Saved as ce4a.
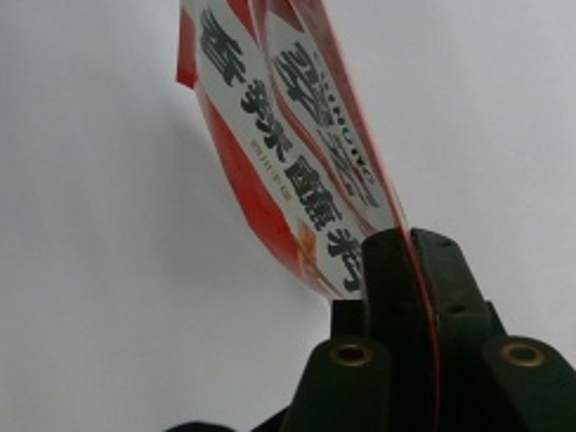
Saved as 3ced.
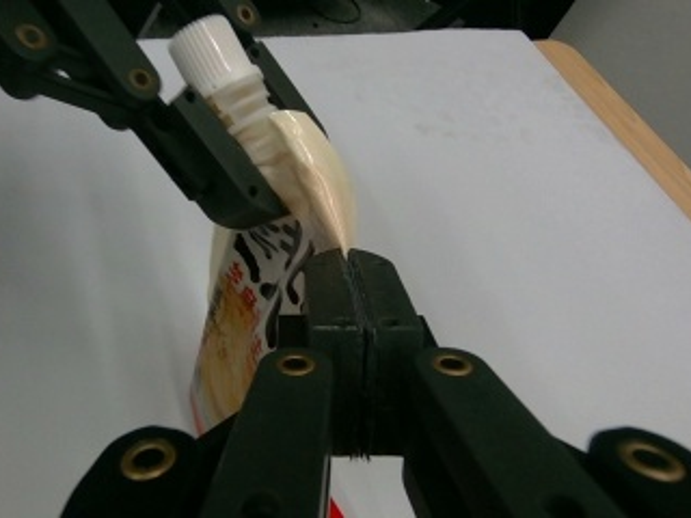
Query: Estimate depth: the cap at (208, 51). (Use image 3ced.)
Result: About 11.4 cm from the camera.
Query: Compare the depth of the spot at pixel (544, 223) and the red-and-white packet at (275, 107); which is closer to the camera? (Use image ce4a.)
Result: The red-and-white packet at (275, 107) is closer.
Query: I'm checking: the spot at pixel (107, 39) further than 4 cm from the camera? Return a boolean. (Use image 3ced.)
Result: true
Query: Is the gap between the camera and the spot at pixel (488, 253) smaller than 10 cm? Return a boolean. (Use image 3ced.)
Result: false
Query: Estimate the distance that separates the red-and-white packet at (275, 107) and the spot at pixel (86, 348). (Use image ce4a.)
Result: Roughly 17.4 cm in a straight line.
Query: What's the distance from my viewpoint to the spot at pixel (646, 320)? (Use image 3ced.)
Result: It's about 31.8 cm away.
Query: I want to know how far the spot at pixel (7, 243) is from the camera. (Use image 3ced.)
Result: It's 23.3 cm away.
